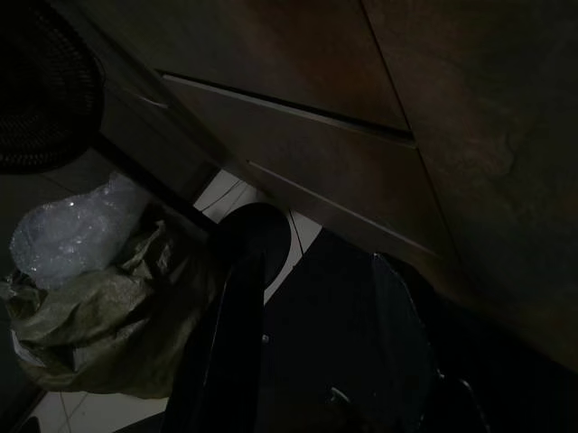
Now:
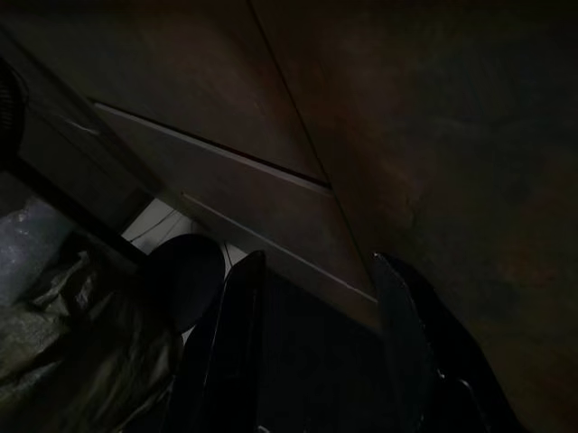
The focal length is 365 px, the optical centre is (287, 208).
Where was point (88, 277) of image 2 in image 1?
[166, 244]
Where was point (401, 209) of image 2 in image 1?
[497, 154]
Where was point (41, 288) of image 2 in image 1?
[127, 254]
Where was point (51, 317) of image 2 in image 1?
[137, 279]
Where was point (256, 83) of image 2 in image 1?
[332, 23]
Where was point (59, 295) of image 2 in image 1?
[142, 260]
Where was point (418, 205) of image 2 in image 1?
[521, 146]
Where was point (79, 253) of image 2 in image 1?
[156, 223]
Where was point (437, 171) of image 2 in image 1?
[553, 101]
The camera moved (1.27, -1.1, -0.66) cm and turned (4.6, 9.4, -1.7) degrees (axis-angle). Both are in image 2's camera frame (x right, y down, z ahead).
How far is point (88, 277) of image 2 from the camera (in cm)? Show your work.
Same point in image 1: (166, 244)
Lens distortion: small
Without the rotation = (166, 244) rotated by (-4.6, -9.4, 1.7) degrees = (92, 273)
Shift in x = 92 − 88 = 4 px, too small to triangulate
Depth by eye ≈ 78.9 cm
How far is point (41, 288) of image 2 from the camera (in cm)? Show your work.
Same point in image 1: (127, 254)
Lens distortion: small
Without the rotation = (127, 254) rotated by (-4.6, -9.4, 1.7) degrees = (44, 284)
Shift in y = 284 − 288 = -4 px, too small to triangulate
Depth by eye ≈ 72.6 cm
